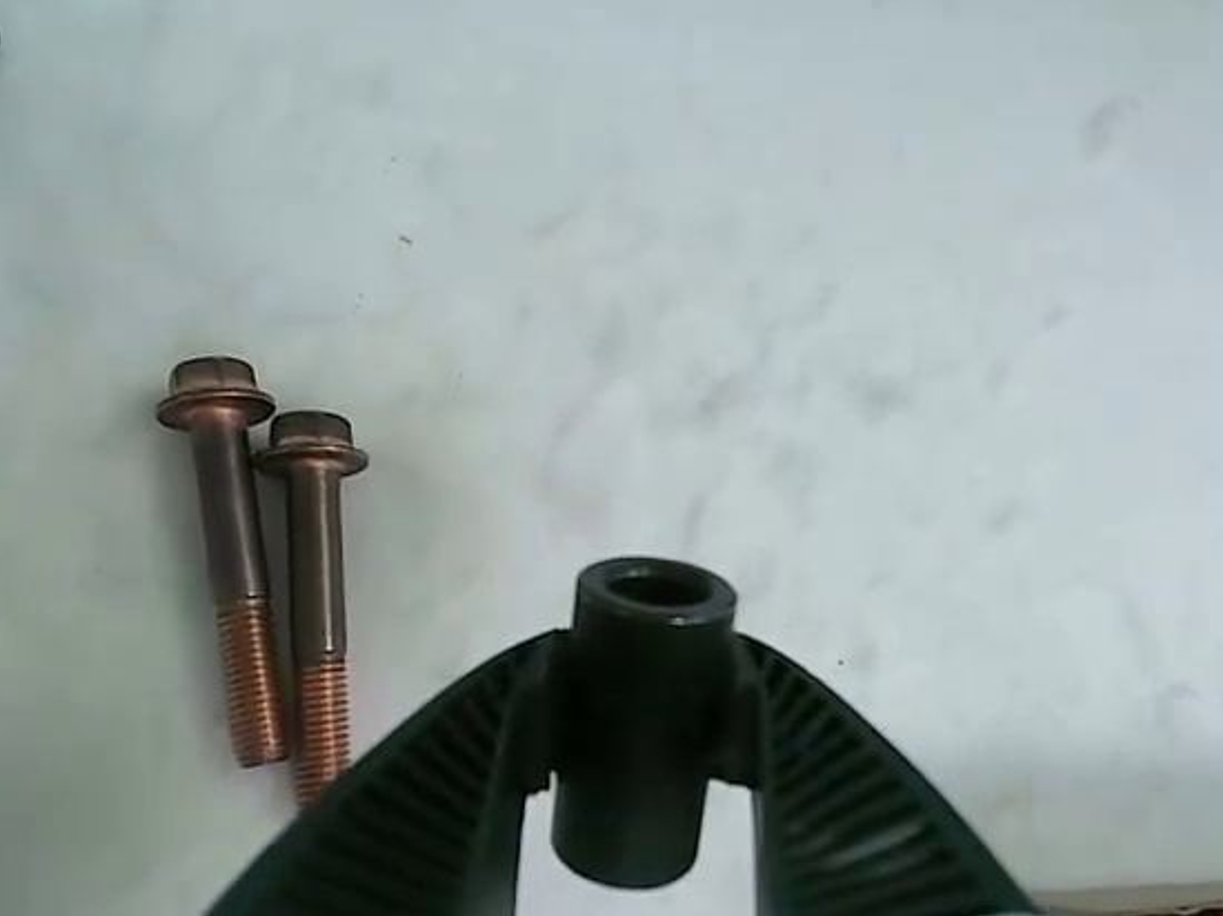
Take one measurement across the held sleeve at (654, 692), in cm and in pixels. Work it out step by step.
Actual span ≈ 4.3 cm
Edge pixels: (650, 888), (658, 559)
Apparent span = sqrt((658 - 650)^2 + (888 - 559)^2) = 329 px
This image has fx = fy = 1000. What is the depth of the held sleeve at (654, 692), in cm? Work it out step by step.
Depth = focal length * actual span / apparent span = 1000 * 4.3 / 329 = 13.1 cm
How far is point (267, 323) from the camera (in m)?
0.22
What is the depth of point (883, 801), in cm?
10.0
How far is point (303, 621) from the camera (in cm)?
19.1
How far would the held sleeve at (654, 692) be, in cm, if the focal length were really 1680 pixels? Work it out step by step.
Depth = focal length * actual span / apparent span = 1680 * 4.3 / 329 = 22.0 cm
